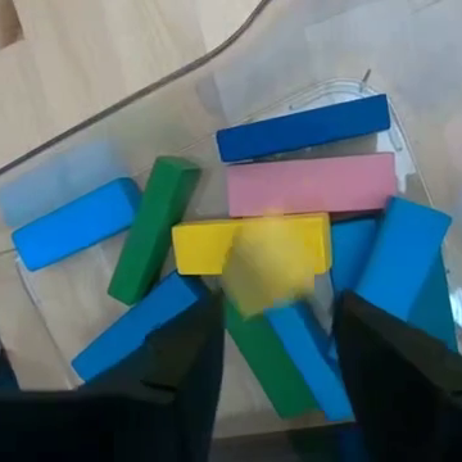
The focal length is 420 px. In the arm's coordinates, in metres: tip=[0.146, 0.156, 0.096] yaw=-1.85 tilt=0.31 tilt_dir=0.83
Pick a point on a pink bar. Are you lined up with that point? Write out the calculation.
Pink bar: at (313, 186)
Where the gripper would land: (317, 243)
Offset right in the picture ≈ -0.005 m
Offset up in the picture ≈ 0.021 m
Picture right, in the arm's axes = (cos(yaw), sin(yaw)) = (cos(-1.85), sin(-1.85)) = (-0.276, -0.961)
Picture up, in the arm's axes = (-sin(yaw), cos(yaw)) = (0.961, -0.276)
Move = offset right × picture right + offset up × picture up = -0.005 × (-0.276, -0.961) + 0.021 × (0.961, -0.276) = (0.022, -0.001) m
Goal = tip + move = (0.146, 0.156) + (0.022, -0.001) = (0.168, 0.155) m
Distance to move = √(0.022² + (-0.001)²) = 0.022 m
Lined up (within 0.02 m)? 0.022 ≥ 0.02, so no
